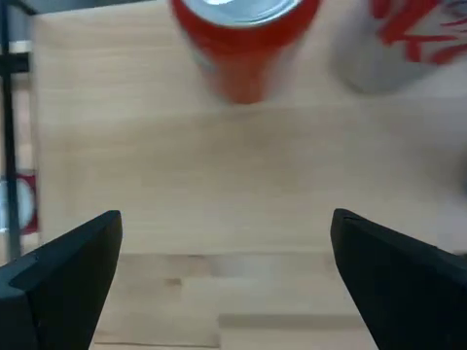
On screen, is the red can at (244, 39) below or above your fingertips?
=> above
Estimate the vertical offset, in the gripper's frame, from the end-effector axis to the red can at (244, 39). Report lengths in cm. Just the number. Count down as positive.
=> -6.1
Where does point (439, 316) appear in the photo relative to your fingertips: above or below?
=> below
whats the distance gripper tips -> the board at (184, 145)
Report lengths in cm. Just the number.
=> 13.8
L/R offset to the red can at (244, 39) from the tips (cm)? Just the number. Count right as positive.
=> +0.5
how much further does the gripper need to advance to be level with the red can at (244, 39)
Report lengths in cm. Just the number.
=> 3.2
